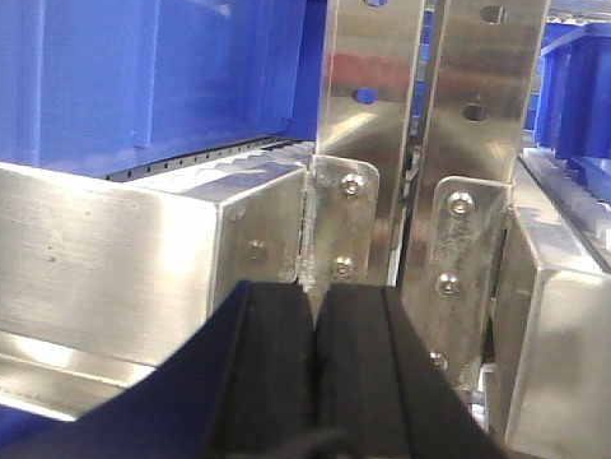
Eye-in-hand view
What distance is point [400, 96] from the camera at?
1) 12.8 inches
2) 9.0 inches

1

How far off is point [581, 37] from whoever took this picture?
1) 13.9 inches
2) 51.2 inches
3) 26.6 inches
4) 7.2 inches

3

Of the large blue bin at pixel [102, 33] and point [565, 381], which one is farther from the camera?
1) point [565, 381]
2) the large blue bin at pixel [102, 33]

2

Point [341, 448] — depth?
1) 5.3 inches
2) 2.8 inches

2

